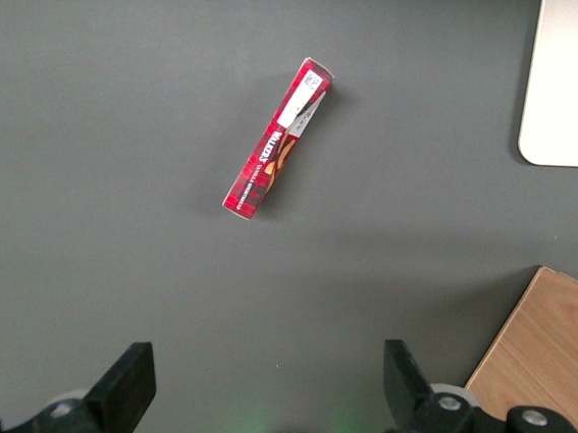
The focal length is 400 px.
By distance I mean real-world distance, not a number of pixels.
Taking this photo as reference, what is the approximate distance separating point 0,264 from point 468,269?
76.9 centimetres

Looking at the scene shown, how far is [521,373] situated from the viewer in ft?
1.775

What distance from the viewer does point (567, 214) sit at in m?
0.588

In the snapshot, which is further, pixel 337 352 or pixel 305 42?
pixel 337 352

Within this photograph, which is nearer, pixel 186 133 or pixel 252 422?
pixel 186 133

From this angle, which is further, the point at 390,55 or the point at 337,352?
the point at 337,352

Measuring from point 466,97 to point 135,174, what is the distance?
507mm

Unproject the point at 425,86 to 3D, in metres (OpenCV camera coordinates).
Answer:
(0.195, -0.186, 0.559)

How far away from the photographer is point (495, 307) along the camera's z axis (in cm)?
63.0

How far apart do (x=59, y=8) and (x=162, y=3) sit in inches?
5.89

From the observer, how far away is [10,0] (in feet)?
1.863

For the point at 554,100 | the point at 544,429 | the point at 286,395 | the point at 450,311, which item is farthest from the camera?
the point at 286,395

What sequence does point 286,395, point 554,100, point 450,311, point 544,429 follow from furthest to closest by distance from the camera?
point 286,395
point 450,311
point 554,100
point 544,429

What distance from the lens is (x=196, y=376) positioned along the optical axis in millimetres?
694

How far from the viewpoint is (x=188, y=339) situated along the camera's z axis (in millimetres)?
678

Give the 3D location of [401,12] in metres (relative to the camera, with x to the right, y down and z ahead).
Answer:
(0.154, -0.280, 0.538)

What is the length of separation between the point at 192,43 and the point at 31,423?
55.5cm

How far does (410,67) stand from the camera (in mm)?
554

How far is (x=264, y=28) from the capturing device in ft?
1.818

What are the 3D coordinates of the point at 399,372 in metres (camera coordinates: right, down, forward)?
(0.034, 0.048, 0.121)

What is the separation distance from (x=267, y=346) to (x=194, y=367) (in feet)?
0.448

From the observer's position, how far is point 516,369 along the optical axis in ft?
1.818

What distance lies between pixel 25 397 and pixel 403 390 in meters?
0.846
